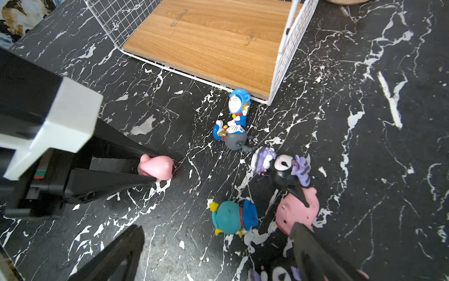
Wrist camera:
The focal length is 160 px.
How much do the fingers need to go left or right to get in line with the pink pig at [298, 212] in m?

right by 0.076

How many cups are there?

There are no cups in view.

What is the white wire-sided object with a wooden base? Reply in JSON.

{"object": "basket"}

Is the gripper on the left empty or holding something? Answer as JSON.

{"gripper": "holding something"}

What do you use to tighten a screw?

A screwdriver

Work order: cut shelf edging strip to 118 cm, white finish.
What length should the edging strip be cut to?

The edging strip should be cut to 118 cm.

